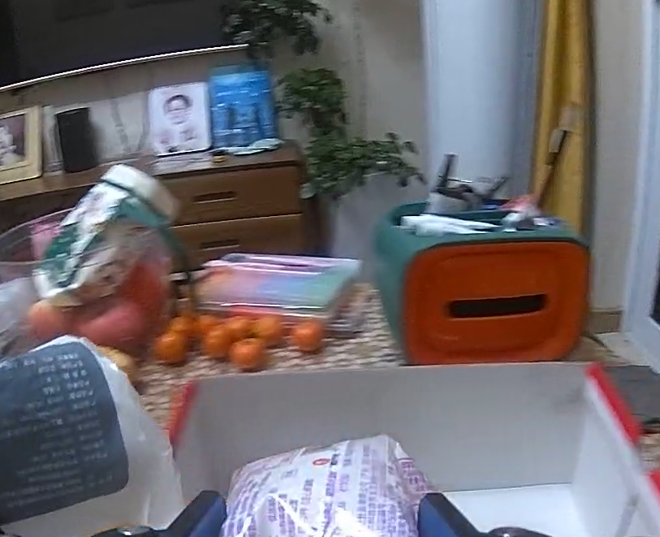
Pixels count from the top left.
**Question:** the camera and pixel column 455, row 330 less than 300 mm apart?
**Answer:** no

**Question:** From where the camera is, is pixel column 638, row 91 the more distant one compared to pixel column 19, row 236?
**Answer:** yes

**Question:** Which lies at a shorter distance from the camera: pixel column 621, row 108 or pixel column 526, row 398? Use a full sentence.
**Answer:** Of pixel column 621, row 108 and pixel column 526, row 398, the camera is closer to pixel column 526, row 398.

